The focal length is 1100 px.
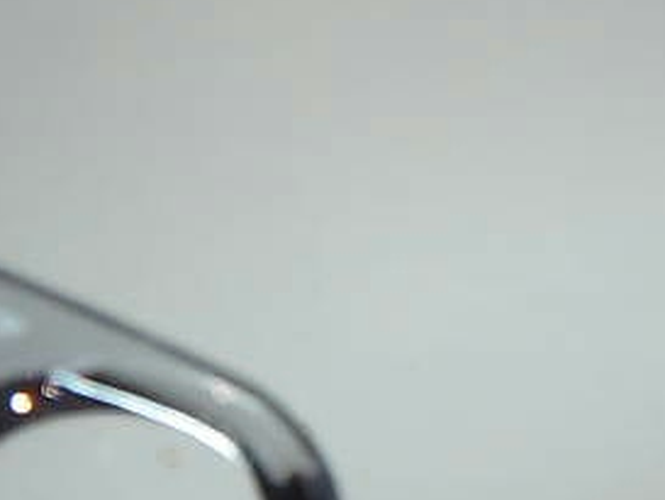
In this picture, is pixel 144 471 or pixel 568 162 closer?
pixel 144 471

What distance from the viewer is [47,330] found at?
7.62 inches

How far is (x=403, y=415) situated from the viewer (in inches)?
7.44

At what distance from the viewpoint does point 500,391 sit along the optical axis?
194mm

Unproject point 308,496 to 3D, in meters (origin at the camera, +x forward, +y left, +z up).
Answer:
(0.179, 0.004, -0.040)

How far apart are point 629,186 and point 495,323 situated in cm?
4.9

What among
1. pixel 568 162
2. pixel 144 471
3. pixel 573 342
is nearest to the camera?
pixel 144 471

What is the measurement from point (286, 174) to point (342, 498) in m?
0.07

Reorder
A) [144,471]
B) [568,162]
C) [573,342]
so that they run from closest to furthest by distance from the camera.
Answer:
[144,471] → [573,342] → [568,162]

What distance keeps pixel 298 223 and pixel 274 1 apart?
2.47 inches

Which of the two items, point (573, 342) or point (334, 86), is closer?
point (573, 342)

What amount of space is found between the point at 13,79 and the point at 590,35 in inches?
5.05

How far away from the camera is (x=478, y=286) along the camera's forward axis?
208 millimetres

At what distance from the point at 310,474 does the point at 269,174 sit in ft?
0.21

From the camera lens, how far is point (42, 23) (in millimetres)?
234

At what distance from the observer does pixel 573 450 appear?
0.19 m

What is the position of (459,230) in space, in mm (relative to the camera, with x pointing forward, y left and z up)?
(215, -25, 4)

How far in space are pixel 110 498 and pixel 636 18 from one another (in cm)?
16.6

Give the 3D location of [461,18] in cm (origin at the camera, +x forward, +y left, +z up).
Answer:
(25.3, -3.0, 5.3)

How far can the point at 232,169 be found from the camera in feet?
0.71

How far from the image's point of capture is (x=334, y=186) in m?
0.22

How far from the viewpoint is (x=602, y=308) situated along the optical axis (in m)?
0.21

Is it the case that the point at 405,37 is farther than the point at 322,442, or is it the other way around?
the point at 405,37
